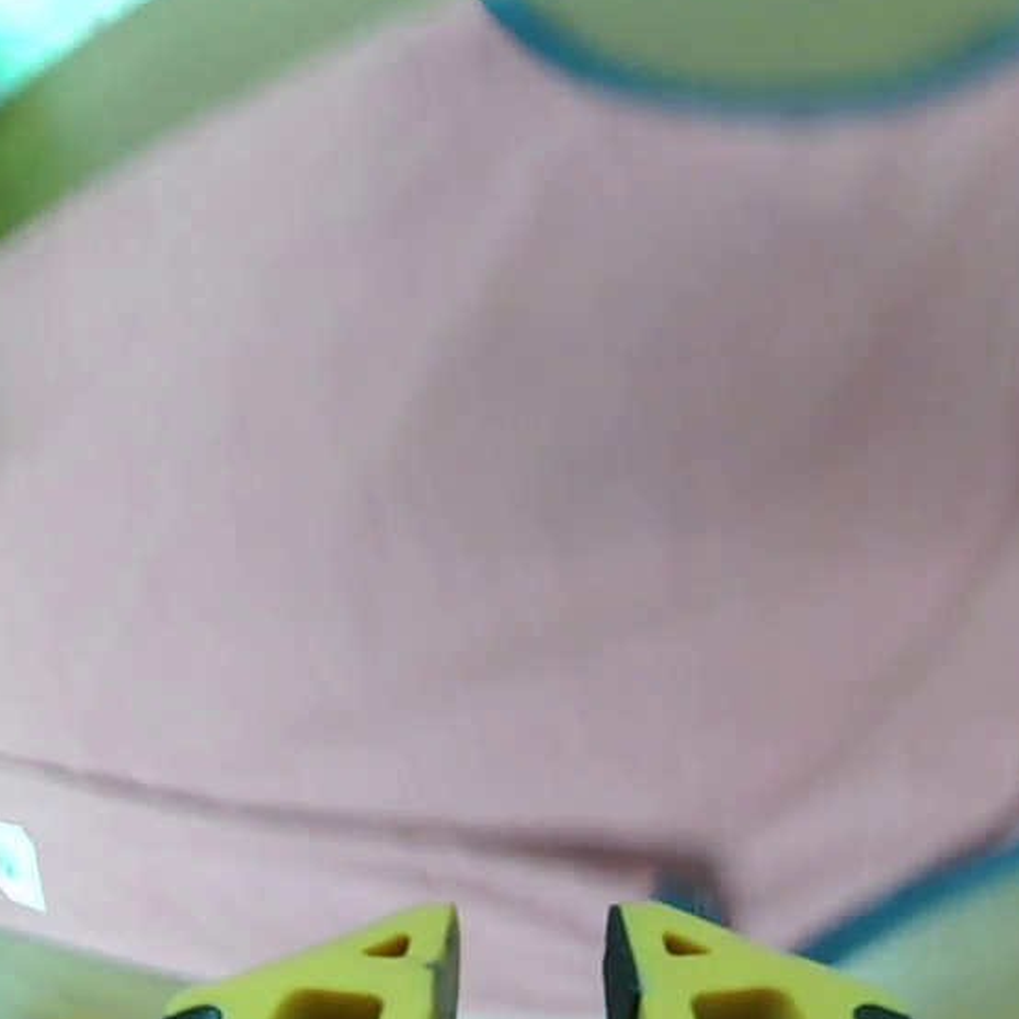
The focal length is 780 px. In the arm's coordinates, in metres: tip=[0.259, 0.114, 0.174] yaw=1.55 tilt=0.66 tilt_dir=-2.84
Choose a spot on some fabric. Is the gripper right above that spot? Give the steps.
Fabric: at (525, 480)
Where the gripper would land: (678, 745)
Error right in the image: about -0.050 m
Error up in the image: about 0.089 m
Image right, in the arm's axes = (cos(yaw), sin(yaw)) = (cos(1.55), sin(1.55)) = (0.021, 1.000)
Image up, in the arm's axes = (-sin(yaw), cos(yaw)) = (-1.000, 0.021)
Move = error right * image right + error up * image up = -0.050 * (0.021, 1.000) + 0.089 * (-1.000, 0.021) = (-0.090, -0.048) m
Target = tip + move = (0.259, 0.114) + (-0.090, -0.048) = (0.169, 0.066) m
Length of the move = sqrt((-0.090)^2 + (-0.048)^2) = 0.102 m
Lined up (within 0.02 m)? 0.102 >= 0.02, so no
